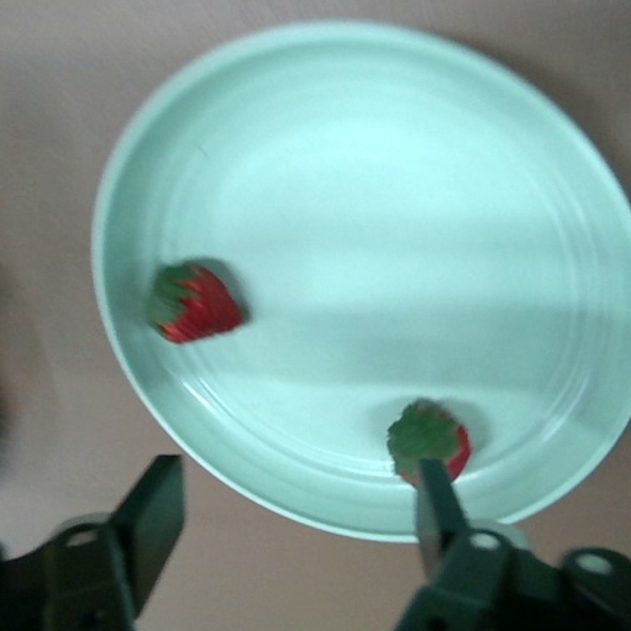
Input: Which way should the red strawberry seen at (192, 306) slide to get farther from the centre of the photo, left or right?
Output: Left
Input: Would the red strawberry seen at (192, 306) be cut away before the middle if you cropped the photo bit by bit from its left side?
Output: Yes
